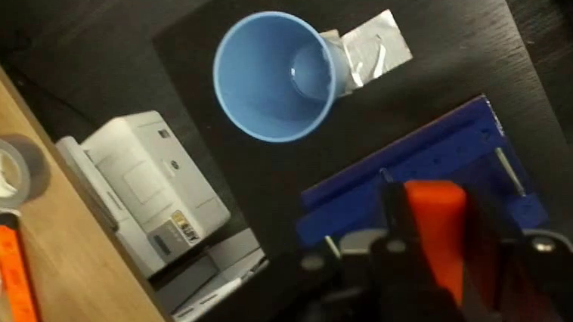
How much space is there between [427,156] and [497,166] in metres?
0.060

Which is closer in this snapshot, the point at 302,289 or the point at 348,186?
the point at 302,289

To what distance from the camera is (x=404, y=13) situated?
1.597 feet

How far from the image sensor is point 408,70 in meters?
0.490

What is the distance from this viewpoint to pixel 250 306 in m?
0.104

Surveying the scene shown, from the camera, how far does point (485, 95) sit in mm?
472

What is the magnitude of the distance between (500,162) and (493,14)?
0.413ft

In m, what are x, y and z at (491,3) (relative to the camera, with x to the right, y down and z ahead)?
(0.174, -0.133, 0.464)

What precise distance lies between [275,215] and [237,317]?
0.451 meters

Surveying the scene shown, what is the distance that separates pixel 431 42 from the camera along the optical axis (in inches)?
18.93

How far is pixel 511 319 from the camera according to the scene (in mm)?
118

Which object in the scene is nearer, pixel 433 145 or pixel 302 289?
pixel 302 289

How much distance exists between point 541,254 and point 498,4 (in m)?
0.401

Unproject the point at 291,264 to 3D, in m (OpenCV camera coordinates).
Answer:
(0.001, 0.022, 0.118)

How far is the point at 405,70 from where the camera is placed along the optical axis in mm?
491

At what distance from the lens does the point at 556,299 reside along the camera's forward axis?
0.305ft

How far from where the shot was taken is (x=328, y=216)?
516mm

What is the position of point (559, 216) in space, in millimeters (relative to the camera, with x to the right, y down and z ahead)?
(237, 48, 458)

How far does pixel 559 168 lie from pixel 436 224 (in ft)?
1.187

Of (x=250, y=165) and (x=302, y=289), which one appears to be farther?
(x=250, y=165)

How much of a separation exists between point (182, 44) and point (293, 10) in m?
0.117
